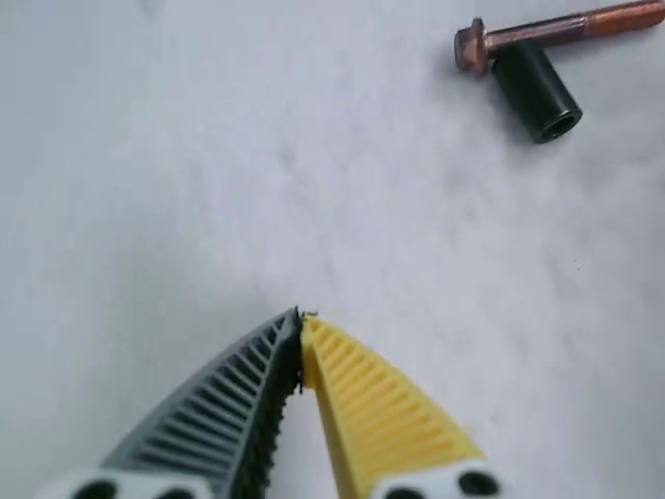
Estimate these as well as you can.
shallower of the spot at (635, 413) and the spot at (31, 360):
the spot at (635, 413)
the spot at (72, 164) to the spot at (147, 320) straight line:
8.7cm
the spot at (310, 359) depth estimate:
11.5cm
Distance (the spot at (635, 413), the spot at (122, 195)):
20.7cm
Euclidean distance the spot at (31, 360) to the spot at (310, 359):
14.7cm
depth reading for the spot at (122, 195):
20.5cm
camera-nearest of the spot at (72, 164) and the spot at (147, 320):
the spot at (147, 320)
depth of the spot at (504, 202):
16.4cm
